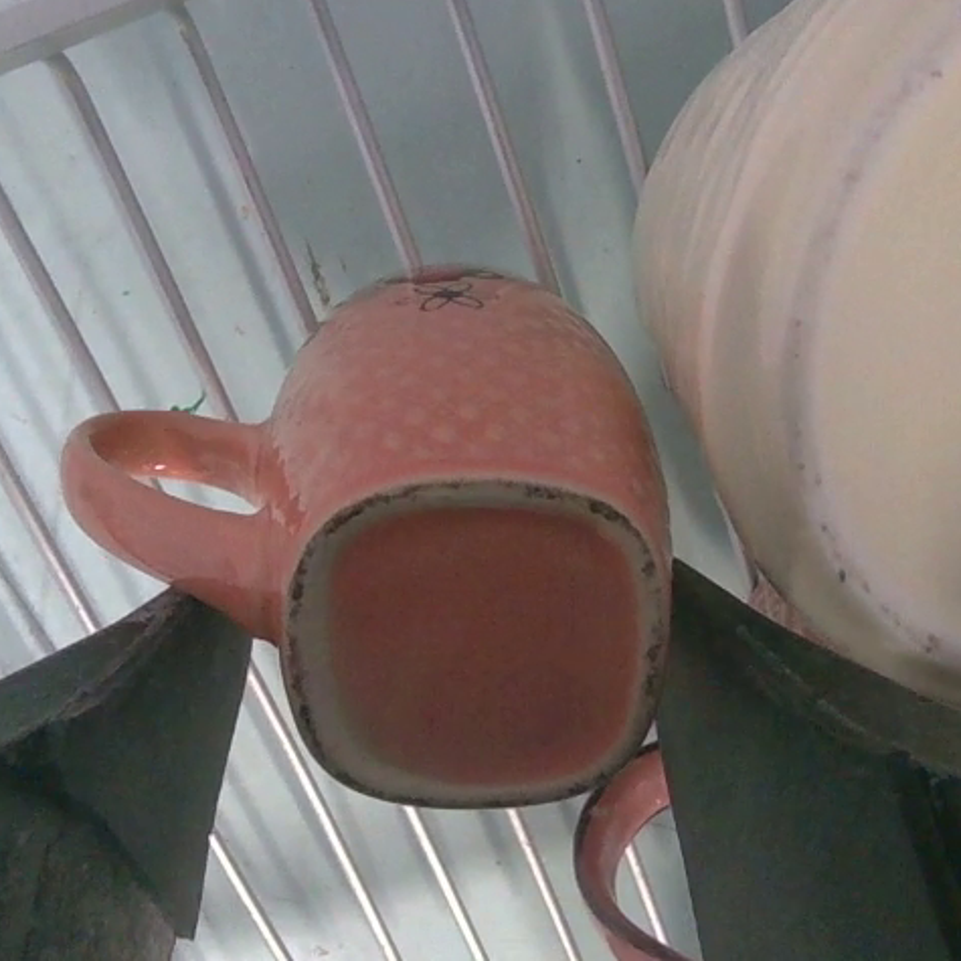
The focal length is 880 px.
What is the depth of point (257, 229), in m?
0.210
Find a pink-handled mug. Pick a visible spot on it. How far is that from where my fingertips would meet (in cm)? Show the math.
Where the fingertips would meet: pixel (445, 575), depth ~ 14.9 cm
Pink-handled mug: pixel (444, 565), depth ~ 10.3 cm
Forward = object depth - fingertip depth = 10.3 - 14.9 = -4.6 cm
Right of the fingertips ~ 0.0 cm
Down from the fingertips ~ -0.6 cm
Total distance = sqrt(forward**2 + right**2 + down**2) = sqrt((-4.6)**2 + 0.0**2 + (-0.6)**2) = 4.6 cm
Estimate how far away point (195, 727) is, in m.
0.114
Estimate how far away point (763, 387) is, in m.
0.092
